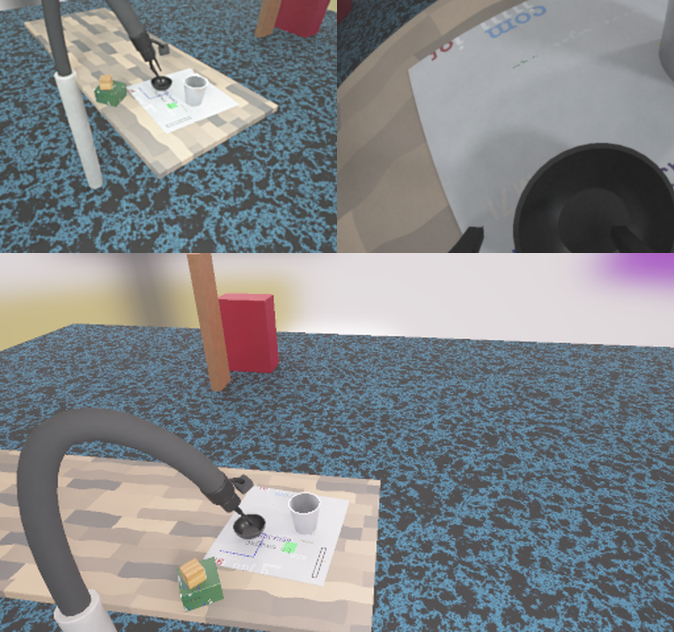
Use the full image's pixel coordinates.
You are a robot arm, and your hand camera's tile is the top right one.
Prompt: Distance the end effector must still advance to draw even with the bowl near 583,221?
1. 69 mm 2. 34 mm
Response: 2

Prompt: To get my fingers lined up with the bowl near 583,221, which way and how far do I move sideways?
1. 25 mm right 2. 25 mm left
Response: 1

